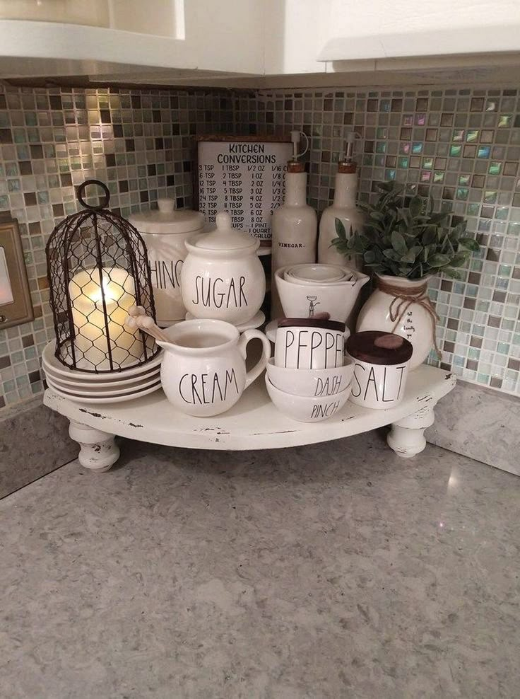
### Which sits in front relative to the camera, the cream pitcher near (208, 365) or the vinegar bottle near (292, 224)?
The cream pitcher

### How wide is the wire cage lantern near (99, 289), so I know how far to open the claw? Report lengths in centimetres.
13.0 cm

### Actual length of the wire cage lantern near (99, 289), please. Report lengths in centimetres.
24.7 cm

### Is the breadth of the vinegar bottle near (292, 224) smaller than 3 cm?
No

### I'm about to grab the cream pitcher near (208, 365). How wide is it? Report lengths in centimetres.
14.1 cm

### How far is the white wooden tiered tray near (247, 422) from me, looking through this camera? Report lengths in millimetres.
1094 mm

